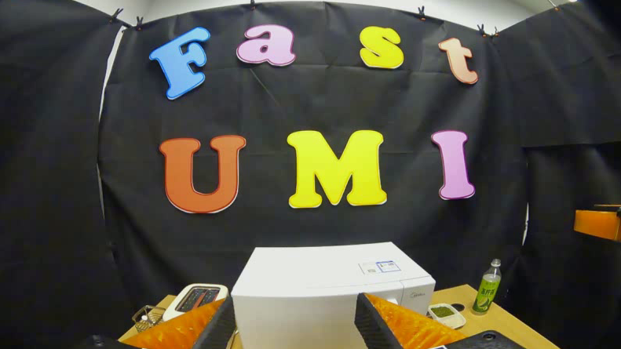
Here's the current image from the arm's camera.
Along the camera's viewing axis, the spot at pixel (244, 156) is 788 mm out.
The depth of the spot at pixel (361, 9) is 839 mm.
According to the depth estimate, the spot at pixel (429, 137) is 849 mm from the camera.
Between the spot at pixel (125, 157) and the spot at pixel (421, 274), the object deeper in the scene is the spot at pixel (125, 157).
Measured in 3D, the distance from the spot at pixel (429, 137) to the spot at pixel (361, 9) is 679 mm.
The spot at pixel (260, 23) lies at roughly 795 mm from the camera.
